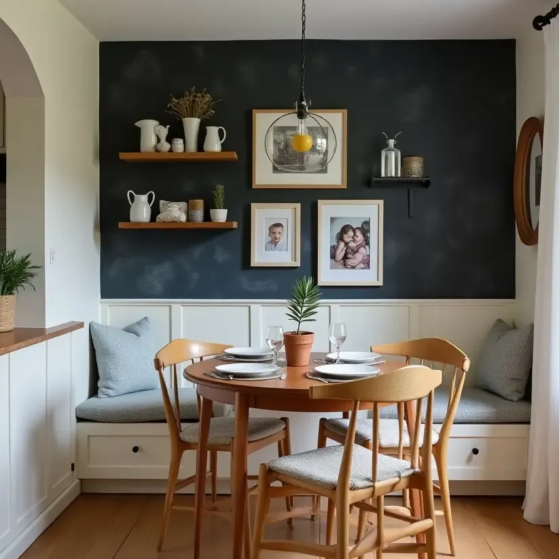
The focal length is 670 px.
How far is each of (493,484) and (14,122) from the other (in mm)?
3155

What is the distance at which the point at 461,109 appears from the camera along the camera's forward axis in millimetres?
4194

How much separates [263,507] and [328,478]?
0.28m

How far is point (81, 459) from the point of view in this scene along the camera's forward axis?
144 inches

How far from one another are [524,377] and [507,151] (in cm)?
144

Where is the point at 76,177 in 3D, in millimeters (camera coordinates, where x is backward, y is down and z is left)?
(-3850, -579, 1154)

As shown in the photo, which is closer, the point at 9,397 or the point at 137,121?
the point at 9,397

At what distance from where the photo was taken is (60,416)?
3.44 m

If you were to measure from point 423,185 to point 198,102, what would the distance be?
1469 millimetres

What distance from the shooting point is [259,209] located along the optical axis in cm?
422

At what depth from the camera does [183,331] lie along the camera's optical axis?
14.0 feet

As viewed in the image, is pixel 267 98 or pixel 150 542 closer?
pixel 150 542

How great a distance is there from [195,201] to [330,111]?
3.31ft

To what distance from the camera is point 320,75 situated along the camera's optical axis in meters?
4.22

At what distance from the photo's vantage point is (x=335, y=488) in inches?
89.6

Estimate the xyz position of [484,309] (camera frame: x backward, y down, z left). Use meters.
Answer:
(-4.17, 0.19, -1.28)

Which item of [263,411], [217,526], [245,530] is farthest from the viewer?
[263,411]

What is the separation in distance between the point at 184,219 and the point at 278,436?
161cm

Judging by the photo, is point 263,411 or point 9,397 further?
point 263,411

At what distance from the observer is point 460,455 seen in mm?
3571

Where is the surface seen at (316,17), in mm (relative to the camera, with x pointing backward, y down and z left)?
(-3816, -1486, -208)

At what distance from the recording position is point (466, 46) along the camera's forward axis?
418 cm

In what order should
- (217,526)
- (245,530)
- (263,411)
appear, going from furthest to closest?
(263,411)
(217,526)
(245,530)
